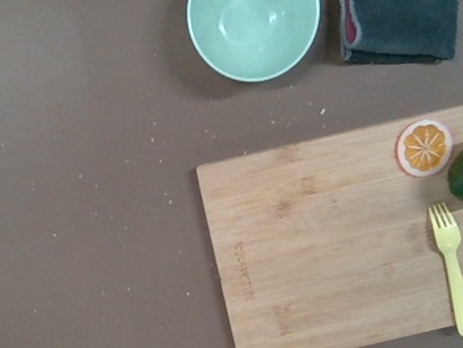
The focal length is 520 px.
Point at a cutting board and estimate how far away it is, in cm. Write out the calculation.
Location: (330, 266)
Edge pixels: (352, 132), (398, 337)
Size in pixels = sqrt((398 - 352)**2 + (337 - 132)**2) = 210 px
Physical size ~ 23.6 cm
Distance from the camera = focal length * physical size / size in pixels = 520 * 23.6 / 210 = 58.4 cm
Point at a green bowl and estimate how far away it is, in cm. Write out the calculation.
Location: (254, 1)
Edge pixels: (187, 11), (319, 11)
Size in pixels = 319 - 187 = 132 px
Physical size ~ 11.9 cm
Distance from the camera = focal length * physical size / size in pixels = 520 * 11.9 / 132 = 46.9 cm
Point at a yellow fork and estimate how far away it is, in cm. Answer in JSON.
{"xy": [449, 237], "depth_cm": 53.5}
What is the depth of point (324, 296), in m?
0.562
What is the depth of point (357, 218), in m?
0.542
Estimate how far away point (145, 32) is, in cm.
51.5
